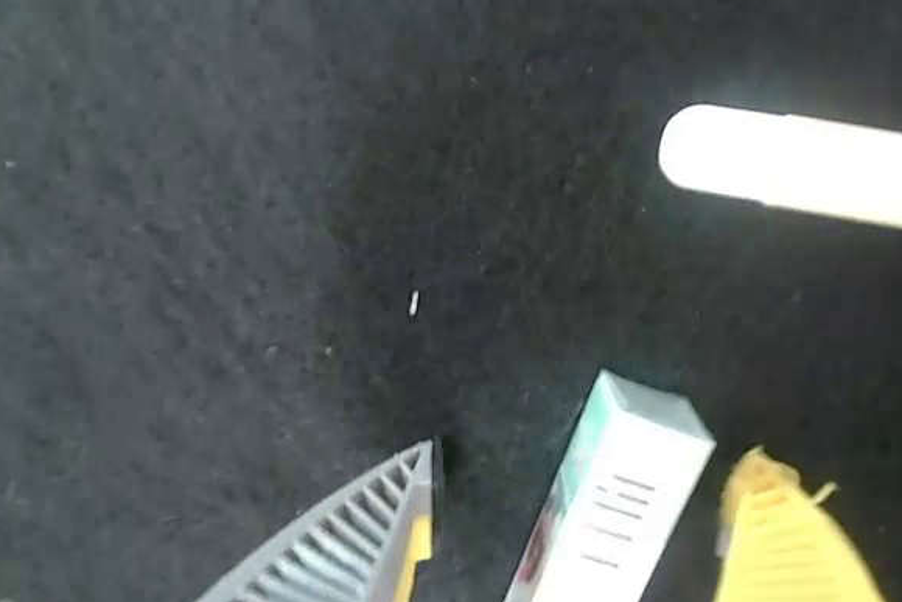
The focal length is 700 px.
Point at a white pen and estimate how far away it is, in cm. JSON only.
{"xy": [835, 171], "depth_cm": 10.7}
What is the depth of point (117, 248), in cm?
11.8
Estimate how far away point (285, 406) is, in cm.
12.8
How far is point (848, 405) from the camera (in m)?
0.122
